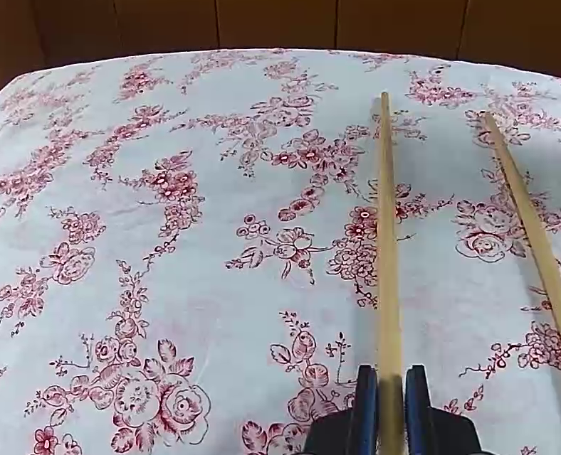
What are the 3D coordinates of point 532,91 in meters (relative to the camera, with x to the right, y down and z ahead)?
(0.152, -0.090, 0.233)

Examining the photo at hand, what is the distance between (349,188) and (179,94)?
0.131m

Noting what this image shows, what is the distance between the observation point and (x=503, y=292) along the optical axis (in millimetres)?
136

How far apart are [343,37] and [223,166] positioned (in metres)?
1.160

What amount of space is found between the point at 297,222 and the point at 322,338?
5.2 cm

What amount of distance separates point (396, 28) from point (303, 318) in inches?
48.07

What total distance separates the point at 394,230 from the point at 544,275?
59mm

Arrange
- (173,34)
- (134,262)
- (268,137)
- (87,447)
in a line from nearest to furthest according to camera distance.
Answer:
1. (87,447)
2. (134,262)
3. (268,137)
4. (173,34)

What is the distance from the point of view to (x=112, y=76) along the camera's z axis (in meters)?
0.287

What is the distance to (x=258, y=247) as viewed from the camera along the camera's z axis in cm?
16.2

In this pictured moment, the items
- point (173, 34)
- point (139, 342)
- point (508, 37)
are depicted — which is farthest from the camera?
point (173, 34)

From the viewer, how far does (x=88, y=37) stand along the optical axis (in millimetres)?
1337

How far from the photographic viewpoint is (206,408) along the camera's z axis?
12.0cm

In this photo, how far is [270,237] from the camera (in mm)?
165

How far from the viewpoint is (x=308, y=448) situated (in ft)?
0.269

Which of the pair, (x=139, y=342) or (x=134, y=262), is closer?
(x=139, y=342)

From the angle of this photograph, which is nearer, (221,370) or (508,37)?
(221,370)

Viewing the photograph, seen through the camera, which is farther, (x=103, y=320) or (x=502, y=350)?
(x=103, y=320)

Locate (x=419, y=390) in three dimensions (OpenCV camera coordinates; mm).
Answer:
(32, 39, 96)

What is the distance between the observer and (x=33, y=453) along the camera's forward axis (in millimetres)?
111

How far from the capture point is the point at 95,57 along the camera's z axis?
4.589ft

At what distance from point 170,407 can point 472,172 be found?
0.155 meters

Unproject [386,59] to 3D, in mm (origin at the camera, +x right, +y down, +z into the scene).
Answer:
(62, -108, 259)
